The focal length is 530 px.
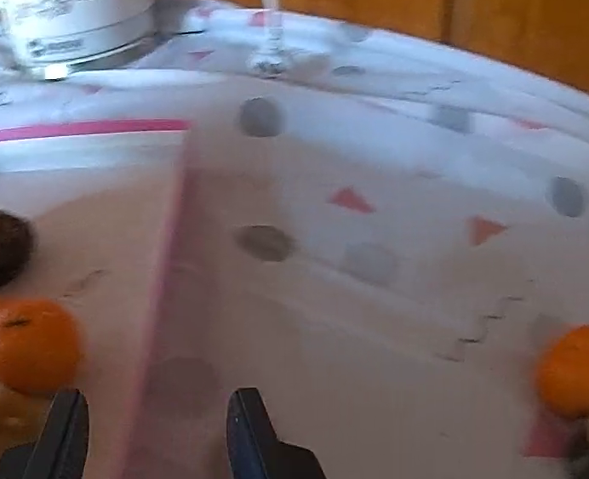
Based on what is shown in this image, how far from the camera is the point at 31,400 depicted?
0.17 metres

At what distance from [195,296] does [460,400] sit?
0.13 meters

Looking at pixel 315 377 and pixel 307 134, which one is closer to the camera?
pixel 315 377

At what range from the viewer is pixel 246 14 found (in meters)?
0.48

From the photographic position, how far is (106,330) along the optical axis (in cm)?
21.2

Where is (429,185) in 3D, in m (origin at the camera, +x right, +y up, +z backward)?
(0.085, 0.033, -0.320)

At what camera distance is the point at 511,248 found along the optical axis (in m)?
0.28

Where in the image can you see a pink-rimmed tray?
(168, 213)

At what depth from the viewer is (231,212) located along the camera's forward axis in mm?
280

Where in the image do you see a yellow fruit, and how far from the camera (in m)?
(2,418), 0.150 m

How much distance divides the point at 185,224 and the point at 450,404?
0.523 ft

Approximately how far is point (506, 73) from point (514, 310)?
9.98 inches

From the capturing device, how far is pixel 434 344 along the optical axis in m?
0.23

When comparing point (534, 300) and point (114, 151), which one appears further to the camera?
point (114, 151)

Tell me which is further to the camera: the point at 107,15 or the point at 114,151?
the point at 107,15

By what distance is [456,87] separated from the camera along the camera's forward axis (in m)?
0.41

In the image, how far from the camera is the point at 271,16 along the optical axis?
383 mm

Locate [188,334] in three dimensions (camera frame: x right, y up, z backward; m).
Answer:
(-0.044, -0.041, -0.216)
